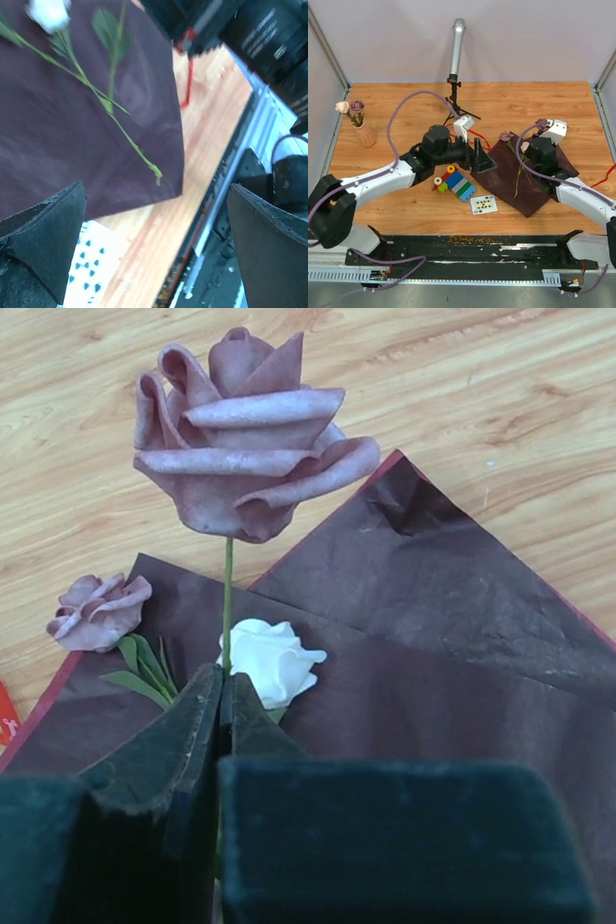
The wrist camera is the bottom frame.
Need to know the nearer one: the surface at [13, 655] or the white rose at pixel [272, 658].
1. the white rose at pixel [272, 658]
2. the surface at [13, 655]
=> 1.
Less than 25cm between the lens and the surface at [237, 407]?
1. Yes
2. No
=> 1.
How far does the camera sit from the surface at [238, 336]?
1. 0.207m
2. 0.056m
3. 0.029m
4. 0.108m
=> 4.
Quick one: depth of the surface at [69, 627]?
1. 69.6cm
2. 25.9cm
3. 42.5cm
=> 2.
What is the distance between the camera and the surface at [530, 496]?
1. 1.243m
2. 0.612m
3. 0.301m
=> 3.
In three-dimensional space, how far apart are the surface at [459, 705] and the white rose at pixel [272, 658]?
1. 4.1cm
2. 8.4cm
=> 2.
